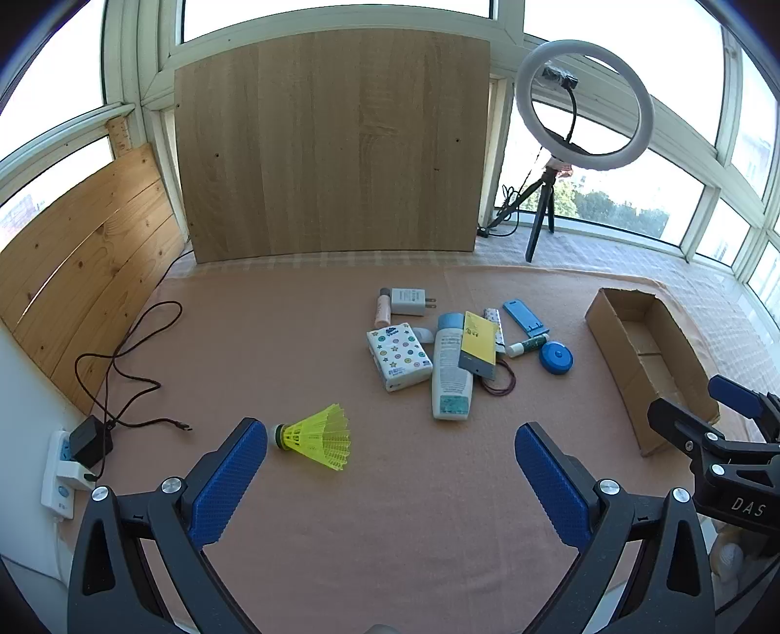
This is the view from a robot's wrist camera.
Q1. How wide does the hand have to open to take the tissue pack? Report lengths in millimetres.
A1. 57 mm

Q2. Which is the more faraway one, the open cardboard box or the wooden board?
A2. the wooden board

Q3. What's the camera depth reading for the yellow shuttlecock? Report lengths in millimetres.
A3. 238 mm

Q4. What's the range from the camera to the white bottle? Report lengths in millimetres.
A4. 320 mm

